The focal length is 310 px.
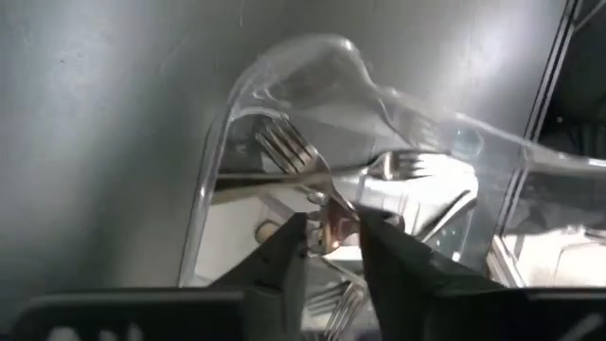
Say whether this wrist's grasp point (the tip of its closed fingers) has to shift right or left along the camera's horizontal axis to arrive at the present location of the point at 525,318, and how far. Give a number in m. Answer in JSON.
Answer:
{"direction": "right", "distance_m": 0.017}

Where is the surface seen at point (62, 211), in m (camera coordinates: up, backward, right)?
(-0.018, -0.146, -0.117)

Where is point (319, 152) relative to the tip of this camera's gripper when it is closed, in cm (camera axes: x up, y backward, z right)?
(3.3, -9.6, -0.1)

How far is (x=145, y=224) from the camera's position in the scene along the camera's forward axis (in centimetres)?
16.6

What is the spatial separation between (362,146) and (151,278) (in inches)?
6.15

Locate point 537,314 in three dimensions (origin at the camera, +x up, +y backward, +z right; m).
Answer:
(-0.017, -0.036, 0.027)

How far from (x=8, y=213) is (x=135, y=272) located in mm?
62

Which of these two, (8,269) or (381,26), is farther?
(381,26)

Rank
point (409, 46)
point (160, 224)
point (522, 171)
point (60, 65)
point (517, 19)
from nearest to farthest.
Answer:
point (60, 65), point (160, 224), point (409, 46), point (517, 19), point (522, 171)

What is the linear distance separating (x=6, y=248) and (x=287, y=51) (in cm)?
17.3

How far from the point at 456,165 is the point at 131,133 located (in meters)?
0.247

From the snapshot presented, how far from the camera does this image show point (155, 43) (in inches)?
6.08

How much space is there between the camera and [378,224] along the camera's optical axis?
0.309ft

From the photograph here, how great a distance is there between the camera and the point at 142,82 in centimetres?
15.5

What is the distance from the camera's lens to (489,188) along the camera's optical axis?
0.951 feet

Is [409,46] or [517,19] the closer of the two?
[409,46]

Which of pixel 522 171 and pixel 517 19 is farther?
pixel 522 171

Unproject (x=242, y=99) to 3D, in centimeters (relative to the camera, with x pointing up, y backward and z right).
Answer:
(4.3, -17.8, -3.7)

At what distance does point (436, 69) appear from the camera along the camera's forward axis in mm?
237

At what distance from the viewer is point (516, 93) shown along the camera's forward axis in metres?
0.283

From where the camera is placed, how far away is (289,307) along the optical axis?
0.064m

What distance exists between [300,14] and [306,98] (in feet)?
0.161

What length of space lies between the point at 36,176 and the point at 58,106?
0.113 feet

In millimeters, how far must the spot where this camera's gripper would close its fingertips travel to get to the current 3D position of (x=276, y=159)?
89

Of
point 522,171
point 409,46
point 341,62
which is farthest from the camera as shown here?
point 522,171

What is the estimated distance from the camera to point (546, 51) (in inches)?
11.47

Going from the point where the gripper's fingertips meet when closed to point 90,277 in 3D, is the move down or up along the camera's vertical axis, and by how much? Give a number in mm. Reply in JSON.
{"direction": "down", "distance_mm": 35}
